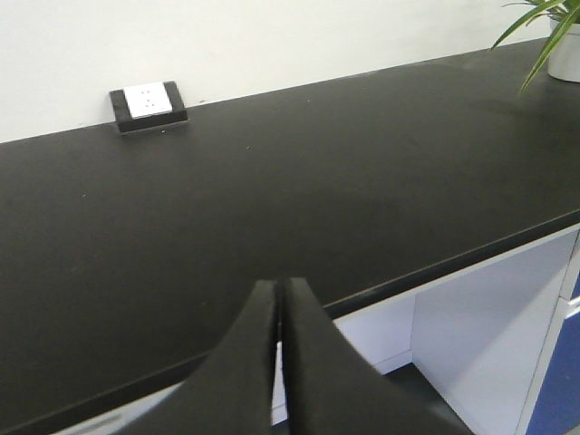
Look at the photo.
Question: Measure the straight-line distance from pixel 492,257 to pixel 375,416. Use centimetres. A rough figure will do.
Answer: Roughly 54 cm.

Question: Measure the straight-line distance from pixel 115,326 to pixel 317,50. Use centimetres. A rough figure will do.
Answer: Roughly 89 cm.

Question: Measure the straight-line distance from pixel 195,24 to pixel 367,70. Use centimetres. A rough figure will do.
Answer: Roughly 49 cm.

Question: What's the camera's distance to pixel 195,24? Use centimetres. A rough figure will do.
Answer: Roughly 99 cm.

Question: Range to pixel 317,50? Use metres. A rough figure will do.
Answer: Roughly 1.14 m.

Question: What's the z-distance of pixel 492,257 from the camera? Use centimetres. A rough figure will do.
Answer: Roughly 54 cm.

